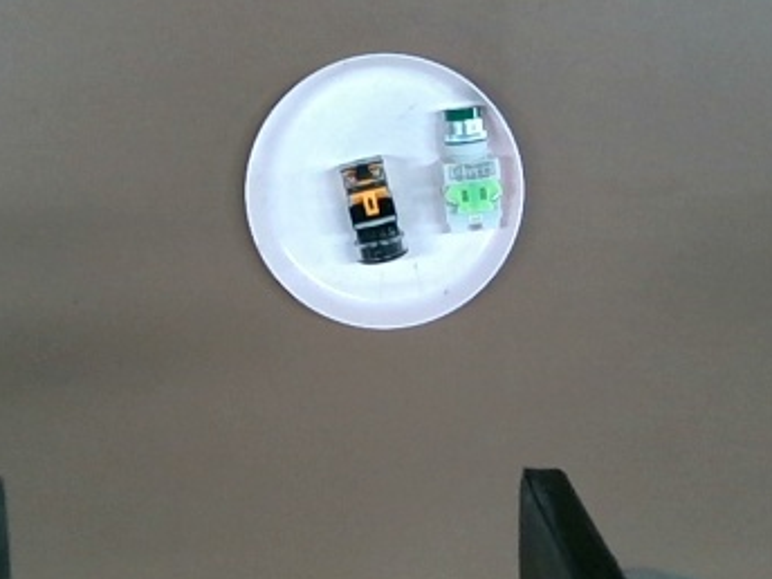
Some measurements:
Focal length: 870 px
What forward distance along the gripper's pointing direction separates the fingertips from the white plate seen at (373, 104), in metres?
0.428 metres
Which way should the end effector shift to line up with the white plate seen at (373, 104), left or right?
Right
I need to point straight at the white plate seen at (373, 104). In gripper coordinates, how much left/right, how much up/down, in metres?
0.043 metres right, then 0.065 metres up
